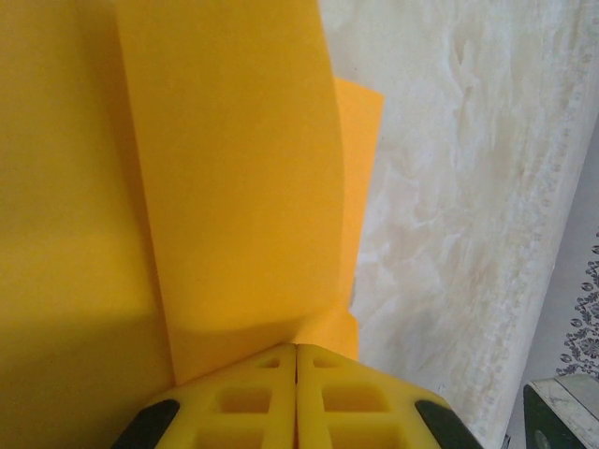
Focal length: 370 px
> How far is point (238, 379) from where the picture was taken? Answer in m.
Around 0.07 meters.
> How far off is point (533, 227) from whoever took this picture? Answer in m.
Roughly 0.33 meters from the viewpoint.
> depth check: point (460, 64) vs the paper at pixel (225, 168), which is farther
My answer is point (460, 64).
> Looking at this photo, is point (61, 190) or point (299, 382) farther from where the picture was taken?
Point (299, 382), I'd say.
